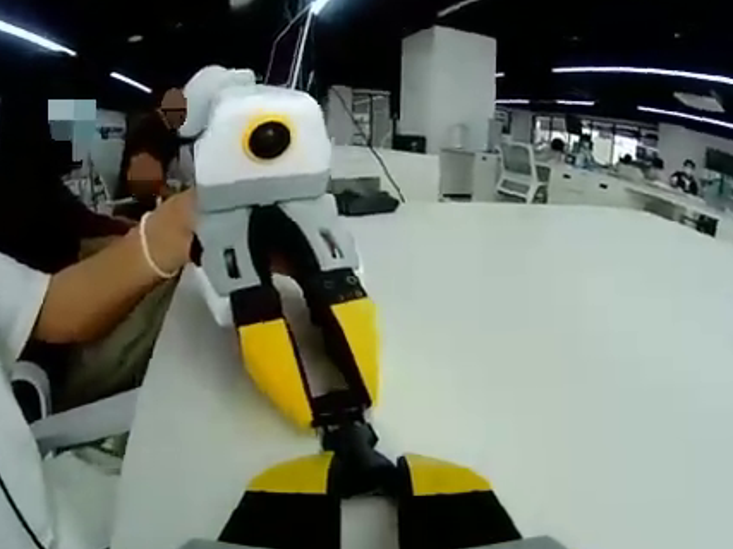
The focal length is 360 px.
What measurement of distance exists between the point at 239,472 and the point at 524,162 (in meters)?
3.389

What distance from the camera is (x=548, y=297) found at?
0.268 metres

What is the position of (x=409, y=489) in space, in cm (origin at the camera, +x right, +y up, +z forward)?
(1.2, -6.1, 8.9)

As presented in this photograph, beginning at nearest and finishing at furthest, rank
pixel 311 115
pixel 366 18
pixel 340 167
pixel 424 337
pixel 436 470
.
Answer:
pixel 436 470 → pixel 311 115 → pixel 424 337 → pixel 340 167 → pixel 366 18

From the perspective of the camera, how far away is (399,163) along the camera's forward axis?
6.750ft

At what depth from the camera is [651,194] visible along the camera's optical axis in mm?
2098

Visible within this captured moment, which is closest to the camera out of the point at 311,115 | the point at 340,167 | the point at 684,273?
the point at 311,115

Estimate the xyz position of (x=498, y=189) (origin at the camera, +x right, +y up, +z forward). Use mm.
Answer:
(1292, 854, 3346)

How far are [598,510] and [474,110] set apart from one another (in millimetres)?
5256

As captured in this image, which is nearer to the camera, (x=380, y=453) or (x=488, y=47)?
(x=380, y=453)

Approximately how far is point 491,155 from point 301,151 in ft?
12.620

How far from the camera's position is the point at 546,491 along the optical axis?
0.348ft

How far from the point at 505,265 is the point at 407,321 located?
0.156 metres

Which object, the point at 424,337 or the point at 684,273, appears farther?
the point at 684,273

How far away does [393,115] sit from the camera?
17.588 feet

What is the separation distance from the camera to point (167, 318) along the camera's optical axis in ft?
0.770

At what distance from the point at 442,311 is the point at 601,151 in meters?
6.002

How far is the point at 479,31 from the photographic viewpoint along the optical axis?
4.236 metres

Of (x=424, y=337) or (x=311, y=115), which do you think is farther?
(x=424, y=337)

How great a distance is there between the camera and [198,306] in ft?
0.830

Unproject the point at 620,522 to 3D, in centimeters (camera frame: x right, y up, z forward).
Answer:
(9.4, -8.9, 8.4)

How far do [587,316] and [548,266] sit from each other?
0.106 m

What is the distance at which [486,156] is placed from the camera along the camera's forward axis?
11.945 feet
